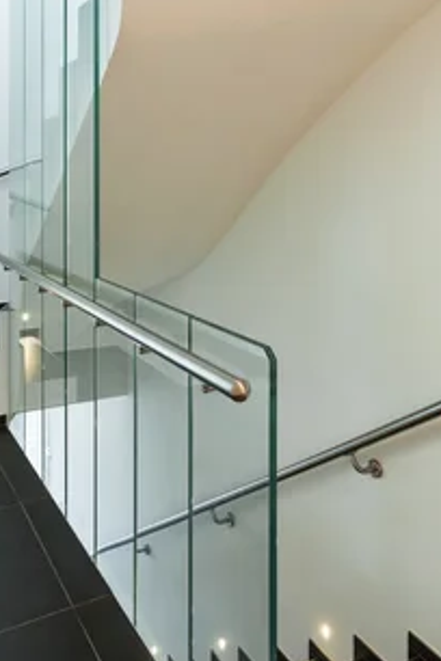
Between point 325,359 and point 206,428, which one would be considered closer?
point 206,428

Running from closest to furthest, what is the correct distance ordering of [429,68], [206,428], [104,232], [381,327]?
1. [206,428]
2. [429,68]
3. [381,327]
4. [104,232]

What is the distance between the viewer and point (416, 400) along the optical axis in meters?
2.09

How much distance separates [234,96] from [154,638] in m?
1.73

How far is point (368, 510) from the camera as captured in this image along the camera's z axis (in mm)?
2407

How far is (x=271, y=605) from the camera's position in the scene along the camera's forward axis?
1243 mm

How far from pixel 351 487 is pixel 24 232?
192 centimetres

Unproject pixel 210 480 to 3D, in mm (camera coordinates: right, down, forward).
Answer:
(-27, 361, 1576)

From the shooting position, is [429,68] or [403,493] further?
[403,493]

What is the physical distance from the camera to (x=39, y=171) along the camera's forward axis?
2685mm

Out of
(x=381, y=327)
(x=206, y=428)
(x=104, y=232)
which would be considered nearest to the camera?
(x=206, y=428)

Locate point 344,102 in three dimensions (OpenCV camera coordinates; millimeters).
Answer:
(481, -882, 2183)

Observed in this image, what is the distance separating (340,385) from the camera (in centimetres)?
243

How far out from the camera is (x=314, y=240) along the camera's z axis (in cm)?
246

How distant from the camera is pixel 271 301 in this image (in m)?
2.79

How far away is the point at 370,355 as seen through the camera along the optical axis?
226 centimetres

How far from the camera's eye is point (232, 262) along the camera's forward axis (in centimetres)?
306

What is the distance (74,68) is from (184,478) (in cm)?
153

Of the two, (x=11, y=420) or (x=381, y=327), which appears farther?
(x=11, y=420)

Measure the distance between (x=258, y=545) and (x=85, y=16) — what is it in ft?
5.88

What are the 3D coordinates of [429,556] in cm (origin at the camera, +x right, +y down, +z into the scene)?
(69, 73, 218)

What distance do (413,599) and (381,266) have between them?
1.15 metres

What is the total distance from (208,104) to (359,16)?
0.62 metres
